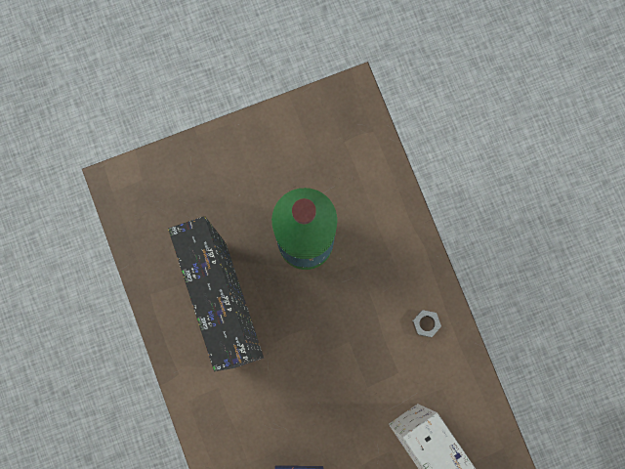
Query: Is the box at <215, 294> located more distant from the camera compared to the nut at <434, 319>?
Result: no
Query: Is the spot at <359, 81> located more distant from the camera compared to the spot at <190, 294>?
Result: yes
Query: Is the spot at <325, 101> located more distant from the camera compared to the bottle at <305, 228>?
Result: yes
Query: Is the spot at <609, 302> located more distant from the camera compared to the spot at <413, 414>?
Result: yes
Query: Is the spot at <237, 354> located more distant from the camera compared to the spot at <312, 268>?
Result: no
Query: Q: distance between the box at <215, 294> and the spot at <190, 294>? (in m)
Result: 0.03 metres
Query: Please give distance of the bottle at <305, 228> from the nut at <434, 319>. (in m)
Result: 0.35 metres
